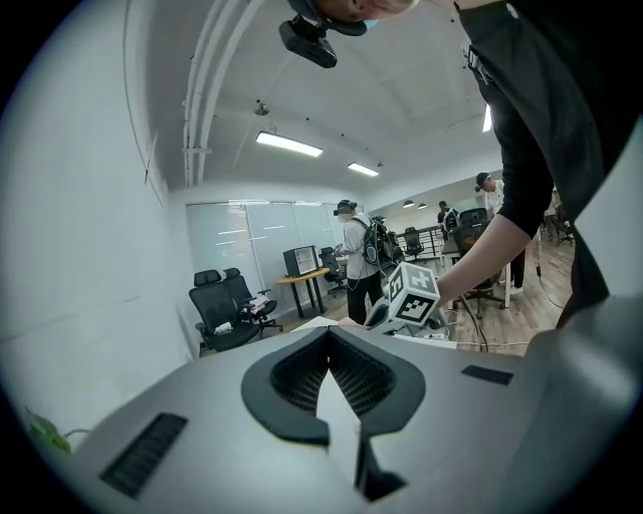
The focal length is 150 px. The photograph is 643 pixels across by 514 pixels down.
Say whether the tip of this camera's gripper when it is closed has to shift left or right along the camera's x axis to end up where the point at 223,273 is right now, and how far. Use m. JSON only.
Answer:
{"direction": "left", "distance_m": 1.598}

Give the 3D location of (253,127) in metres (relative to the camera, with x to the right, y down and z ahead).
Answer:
(-1.272, -2.297, 2.114)

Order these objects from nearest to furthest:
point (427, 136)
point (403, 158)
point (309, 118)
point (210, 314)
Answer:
point (210, 314)
point (309, 118)
point (427, 136)
point (403, 158)

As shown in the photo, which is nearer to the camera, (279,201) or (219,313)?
(219,313)

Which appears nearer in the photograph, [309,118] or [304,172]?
[309,118]

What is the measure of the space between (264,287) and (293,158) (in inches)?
120.34

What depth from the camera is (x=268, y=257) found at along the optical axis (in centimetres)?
295.2

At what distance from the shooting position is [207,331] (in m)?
1.373

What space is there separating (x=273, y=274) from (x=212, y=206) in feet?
5.738

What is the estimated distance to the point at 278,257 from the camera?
10.143 feet

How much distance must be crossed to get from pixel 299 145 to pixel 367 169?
204.3cm

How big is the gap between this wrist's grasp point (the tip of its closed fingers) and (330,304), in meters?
3.091

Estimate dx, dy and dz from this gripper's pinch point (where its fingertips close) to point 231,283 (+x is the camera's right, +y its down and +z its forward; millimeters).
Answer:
(-1482, 405, 2066)

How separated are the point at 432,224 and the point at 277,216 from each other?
4893 millimetres

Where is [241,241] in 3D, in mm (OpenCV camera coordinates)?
(-1545, -253, 2629)

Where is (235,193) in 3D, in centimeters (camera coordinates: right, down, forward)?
(-172.6, -120.6, 259.4)

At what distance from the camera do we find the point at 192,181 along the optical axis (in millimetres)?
1929

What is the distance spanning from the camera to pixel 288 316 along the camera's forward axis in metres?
2.820

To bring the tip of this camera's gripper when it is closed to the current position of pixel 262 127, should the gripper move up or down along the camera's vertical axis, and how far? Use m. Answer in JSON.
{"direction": "up", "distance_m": 2.390}

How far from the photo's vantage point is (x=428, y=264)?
3.920 metres

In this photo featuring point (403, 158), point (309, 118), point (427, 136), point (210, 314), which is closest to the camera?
point (210, 314)

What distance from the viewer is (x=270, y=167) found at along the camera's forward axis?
125.25 inches

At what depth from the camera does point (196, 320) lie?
181.0 centimetres

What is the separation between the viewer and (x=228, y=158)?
2.516 m

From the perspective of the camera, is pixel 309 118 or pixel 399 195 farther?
pixel 399 195

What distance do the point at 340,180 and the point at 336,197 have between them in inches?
25.75

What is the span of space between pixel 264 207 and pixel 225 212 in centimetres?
81.8
